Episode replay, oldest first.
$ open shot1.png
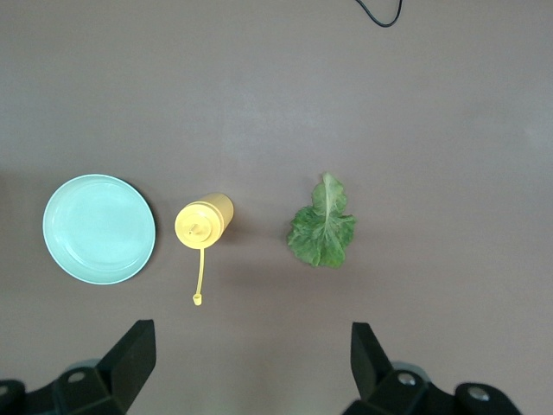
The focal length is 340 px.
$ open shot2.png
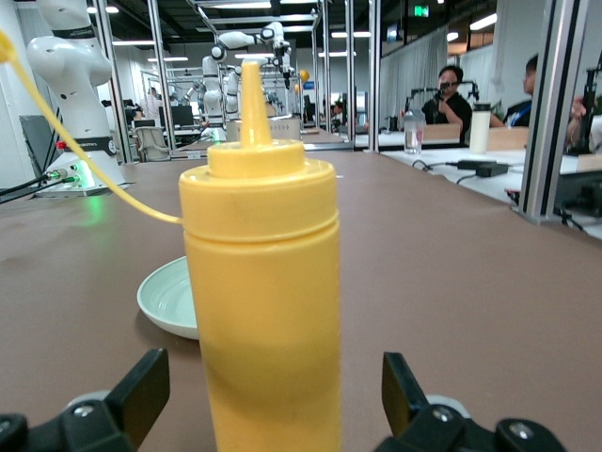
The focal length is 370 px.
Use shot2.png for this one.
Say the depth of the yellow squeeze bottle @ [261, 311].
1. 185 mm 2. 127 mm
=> 2
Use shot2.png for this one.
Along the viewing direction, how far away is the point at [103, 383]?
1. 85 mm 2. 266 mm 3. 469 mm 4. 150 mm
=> 2
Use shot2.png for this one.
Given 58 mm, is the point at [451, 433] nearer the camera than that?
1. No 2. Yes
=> 1
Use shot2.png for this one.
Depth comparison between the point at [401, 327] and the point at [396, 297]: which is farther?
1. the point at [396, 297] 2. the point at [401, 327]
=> 1
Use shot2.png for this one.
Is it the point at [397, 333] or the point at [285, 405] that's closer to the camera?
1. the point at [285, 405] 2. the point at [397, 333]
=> 1
